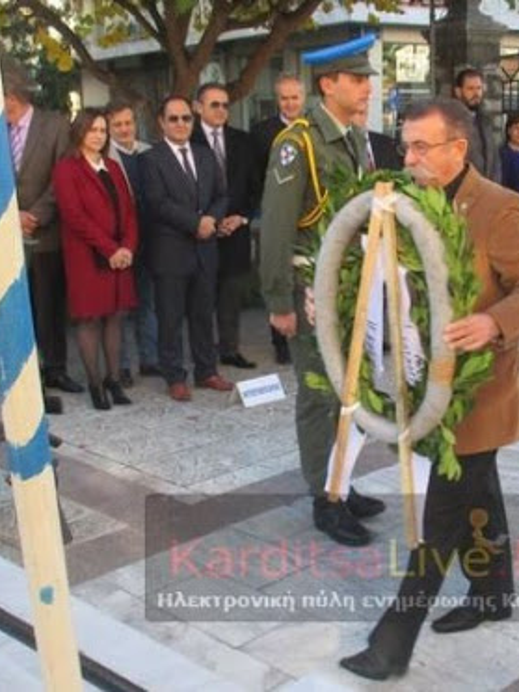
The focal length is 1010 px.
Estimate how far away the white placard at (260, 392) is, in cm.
616.4
